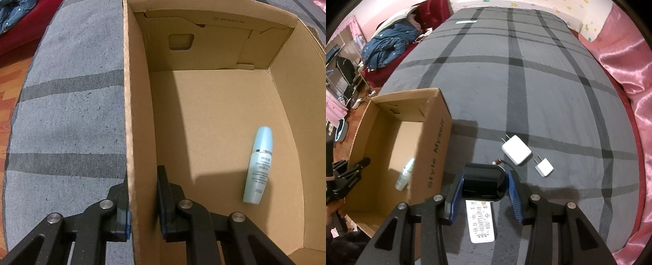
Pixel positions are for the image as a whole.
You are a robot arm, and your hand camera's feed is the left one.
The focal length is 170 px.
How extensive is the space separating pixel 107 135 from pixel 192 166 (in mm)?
100

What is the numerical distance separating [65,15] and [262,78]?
426mm

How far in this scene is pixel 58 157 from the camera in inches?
6.91

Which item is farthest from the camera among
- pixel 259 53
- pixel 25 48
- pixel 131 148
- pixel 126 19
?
pixel 25 48

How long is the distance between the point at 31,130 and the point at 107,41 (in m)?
0.182

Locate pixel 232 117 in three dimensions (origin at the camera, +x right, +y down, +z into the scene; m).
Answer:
(0.087, -0.018, 0.200)

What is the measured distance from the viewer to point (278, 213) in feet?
0.529

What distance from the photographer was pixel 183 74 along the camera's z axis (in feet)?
0.713

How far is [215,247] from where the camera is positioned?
53mm

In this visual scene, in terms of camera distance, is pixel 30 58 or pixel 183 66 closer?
pixel 183 66

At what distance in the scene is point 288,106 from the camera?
0.200 metres

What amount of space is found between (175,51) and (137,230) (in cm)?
18.6

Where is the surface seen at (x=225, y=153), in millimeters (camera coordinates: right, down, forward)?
(72, 23, 185)

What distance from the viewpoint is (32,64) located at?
0.765ft

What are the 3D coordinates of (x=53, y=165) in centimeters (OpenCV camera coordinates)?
(-12.8, 4.1, 17.2)

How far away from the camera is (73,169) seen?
0.172 meters

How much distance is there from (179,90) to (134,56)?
4.39 inches

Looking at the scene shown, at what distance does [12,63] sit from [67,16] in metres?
1.302

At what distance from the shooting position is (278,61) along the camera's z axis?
0.201 m

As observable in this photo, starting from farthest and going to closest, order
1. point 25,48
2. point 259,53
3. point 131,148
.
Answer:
point 25,48, point 259,53, point 131,148

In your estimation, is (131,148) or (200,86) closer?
(131,148)

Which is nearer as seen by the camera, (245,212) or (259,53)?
(245,212)

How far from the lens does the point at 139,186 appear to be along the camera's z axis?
0.073 metres
